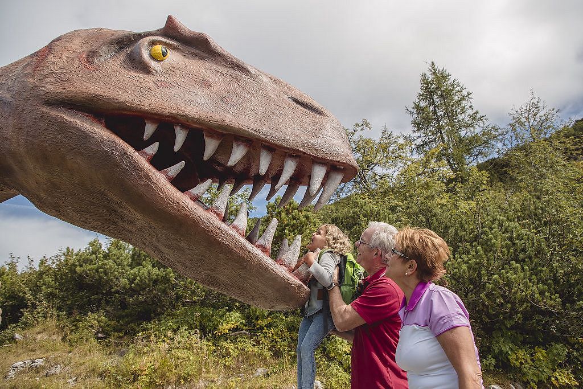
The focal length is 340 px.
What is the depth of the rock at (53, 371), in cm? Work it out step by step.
Opposite edges: (45, 375), (62, 366)
Actual size ≈ 35.8 cm
Size in pixels = √((62 - 45)² + (375 - 366)²) = 19 px
Depth = focal length · actual size / size in pixels = 340 · 35.8 / 19 = 640.6 cm
